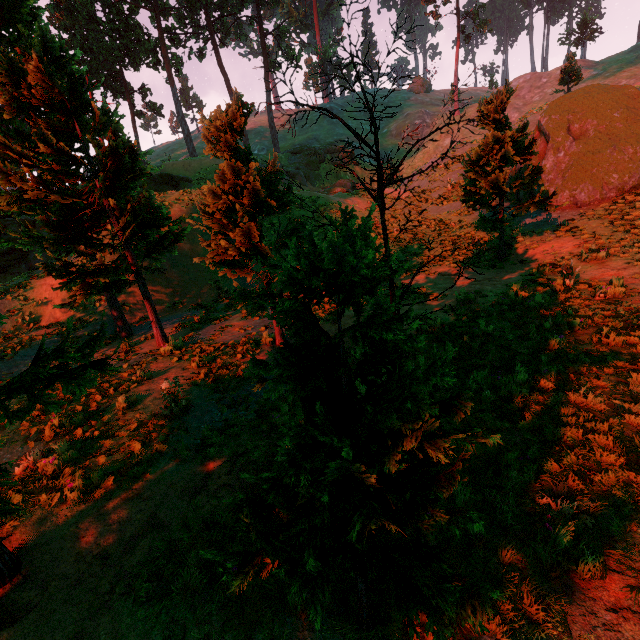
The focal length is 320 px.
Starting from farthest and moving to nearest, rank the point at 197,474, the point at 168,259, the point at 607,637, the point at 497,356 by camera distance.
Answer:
the point at 168,259 → the point at 497,356 → the point at 197,474 → the point at 607,637

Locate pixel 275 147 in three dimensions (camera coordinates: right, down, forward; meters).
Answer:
(-6.19, -23.99, 44.50)

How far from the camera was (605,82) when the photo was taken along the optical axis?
105 feet

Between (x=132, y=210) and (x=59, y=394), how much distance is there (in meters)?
5.18

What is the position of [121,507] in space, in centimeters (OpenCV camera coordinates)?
(-277, 262, 447)

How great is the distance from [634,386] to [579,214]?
11.1 meters

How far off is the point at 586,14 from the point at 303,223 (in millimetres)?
70435

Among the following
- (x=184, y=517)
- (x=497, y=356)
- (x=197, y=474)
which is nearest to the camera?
(x=184, y=517)

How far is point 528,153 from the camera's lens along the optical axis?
12.0 m

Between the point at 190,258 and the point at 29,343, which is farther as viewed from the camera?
the point at 190,258

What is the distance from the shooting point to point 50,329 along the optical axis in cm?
1462

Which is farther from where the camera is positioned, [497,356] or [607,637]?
[497,356]

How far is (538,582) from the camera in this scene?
3.14 m

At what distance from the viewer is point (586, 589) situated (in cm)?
306

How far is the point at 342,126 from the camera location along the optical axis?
5503 centimetres

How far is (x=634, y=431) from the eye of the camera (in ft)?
15.0

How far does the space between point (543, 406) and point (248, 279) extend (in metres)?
7.11

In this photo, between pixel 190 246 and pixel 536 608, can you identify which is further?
pixel 190 246

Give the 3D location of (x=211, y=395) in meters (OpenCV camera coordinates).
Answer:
(-2.40, 1.67, 7.09)

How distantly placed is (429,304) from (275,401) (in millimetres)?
6390

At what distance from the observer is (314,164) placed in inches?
1437

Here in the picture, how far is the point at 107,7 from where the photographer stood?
31.7m

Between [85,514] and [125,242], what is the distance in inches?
339
